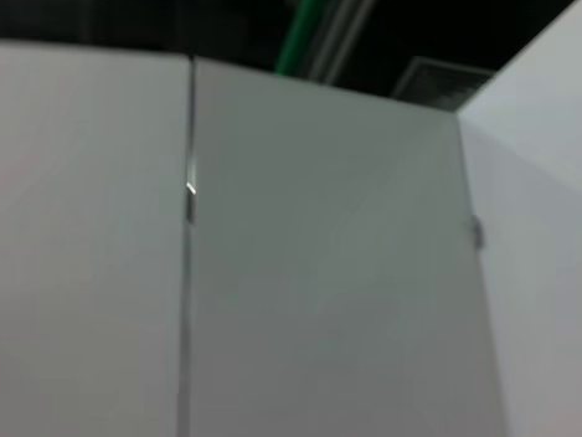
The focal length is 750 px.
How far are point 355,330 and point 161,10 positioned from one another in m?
1.741

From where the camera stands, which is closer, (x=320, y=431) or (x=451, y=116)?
(x=320, y=431)

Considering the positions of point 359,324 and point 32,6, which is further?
point 32,6

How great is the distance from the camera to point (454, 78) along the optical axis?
7.230 ft

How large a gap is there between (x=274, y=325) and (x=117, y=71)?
35.0 cm

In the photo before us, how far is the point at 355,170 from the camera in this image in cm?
95.6

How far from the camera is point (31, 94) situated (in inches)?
33.68

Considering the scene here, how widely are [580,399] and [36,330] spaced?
576 mm

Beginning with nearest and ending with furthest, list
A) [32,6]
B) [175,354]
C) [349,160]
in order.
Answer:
[175,354] < [349,160] < [32,6]

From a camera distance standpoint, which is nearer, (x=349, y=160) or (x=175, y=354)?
(x=175, y=354)

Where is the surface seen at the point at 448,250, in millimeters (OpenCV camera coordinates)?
(204, 41, 965)

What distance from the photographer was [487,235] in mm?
971

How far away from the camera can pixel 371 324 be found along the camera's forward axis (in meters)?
0.891

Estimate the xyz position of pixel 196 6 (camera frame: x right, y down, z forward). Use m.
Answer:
(-0.292, -0.659, 2.362)

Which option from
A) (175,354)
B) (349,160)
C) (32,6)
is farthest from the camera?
(32,6)

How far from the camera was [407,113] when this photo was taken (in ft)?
3.341

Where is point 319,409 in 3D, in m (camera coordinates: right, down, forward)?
(0.032, 0.212, 0.836)

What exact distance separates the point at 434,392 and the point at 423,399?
0.056ft

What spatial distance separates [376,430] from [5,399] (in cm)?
39.2

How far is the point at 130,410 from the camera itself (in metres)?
0.788

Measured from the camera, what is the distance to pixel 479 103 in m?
1.027

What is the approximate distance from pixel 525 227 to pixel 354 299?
0.747 ft

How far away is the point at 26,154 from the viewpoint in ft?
2.745
